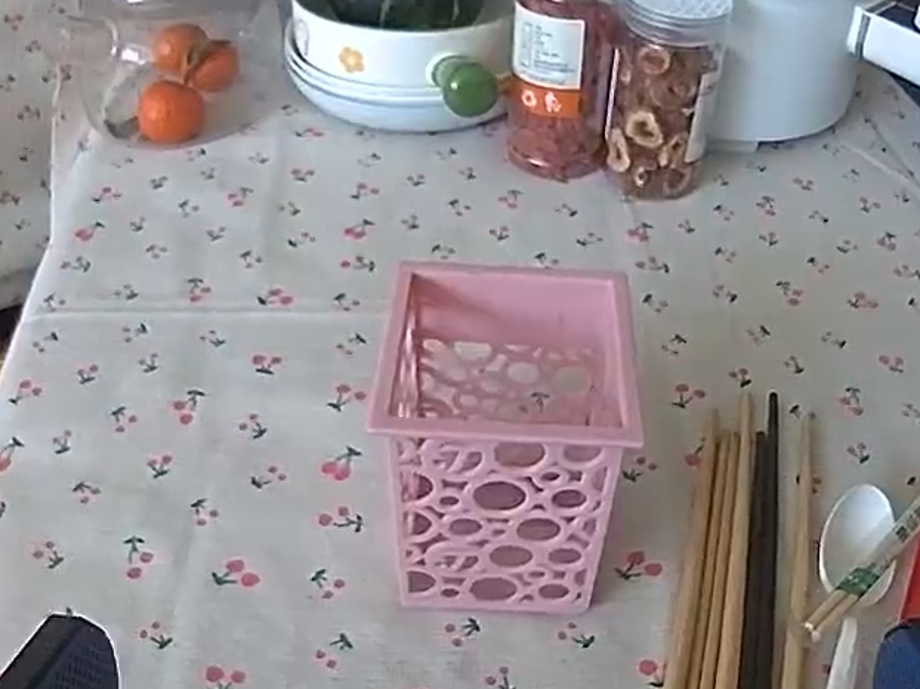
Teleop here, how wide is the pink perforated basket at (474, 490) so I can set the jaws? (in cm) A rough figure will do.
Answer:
7 centimeters
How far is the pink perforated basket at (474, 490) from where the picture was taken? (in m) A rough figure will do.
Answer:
0.27 meters
